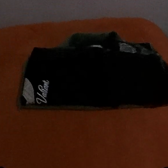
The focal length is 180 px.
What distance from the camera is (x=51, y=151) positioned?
50.4 cm

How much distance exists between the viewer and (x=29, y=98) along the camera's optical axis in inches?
23.55

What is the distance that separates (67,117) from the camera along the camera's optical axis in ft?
1.92

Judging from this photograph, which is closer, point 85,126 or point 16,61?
point 85,126

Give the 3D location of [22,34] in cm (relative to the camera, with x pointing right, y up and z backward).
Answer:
(-34.3, 29.2, -94.4)

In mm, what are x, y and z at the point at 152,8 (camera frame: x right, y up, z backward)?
(450, 527, -1059)

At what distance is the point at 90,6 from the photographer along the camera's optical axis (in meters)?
1.03

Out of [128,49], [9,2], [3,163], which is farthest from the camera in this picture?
[9,2]

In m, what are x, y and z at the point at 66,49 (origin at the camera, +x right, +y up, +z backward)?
(-0.069, 0.140, -0.708)

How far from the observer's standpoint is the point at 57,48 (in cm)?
71.7

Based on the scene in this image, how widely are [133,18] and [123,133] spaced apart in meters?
0.80

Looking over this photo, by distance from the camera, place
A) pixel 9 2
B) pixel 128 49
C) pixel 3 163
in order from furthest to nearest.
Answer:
1. pixel 9 2
2. pixel 128 49
3. pixel 3 163

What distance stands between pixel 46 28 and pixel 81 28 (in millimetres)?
200

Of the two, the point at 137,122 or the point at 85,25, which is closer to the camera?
the point at 137,122

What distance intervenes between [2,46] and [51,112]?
0.53 metres

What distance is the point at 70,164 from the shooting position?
1.563 feet

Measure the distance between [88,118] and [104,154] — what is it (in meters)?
0.14

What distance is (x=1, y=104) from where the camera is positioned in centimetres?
62.4

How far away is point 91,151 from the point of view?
1.654 feet

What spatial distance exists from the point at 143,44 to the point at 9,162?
0.67m

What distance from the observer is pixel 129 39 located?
2.923 feet

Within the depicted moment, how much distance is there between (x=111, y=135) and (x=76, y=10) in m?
0.81
